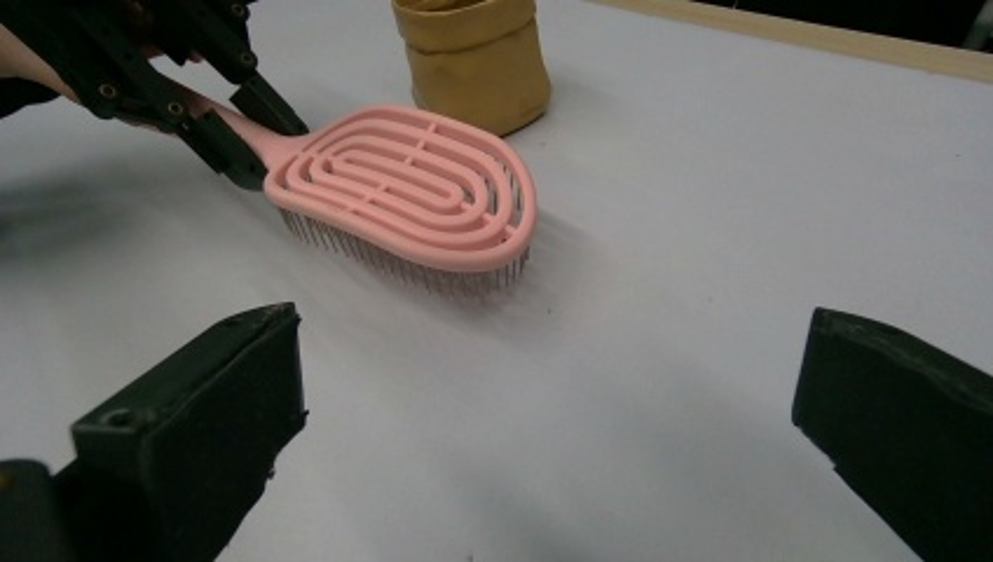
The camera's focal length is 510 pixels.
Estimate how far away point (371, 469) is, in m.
0.175
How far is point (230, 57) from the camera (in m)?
0.232
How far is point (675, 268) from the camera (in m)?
0.221
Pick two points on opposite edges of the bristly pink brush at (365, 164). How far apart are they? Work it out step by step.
Physical size ≈ 6.9 cm
Edge pixels: (333, 250), (388, 105)
Size in the image = √((388 − 333)² + (250 − 105)²) = 155 px
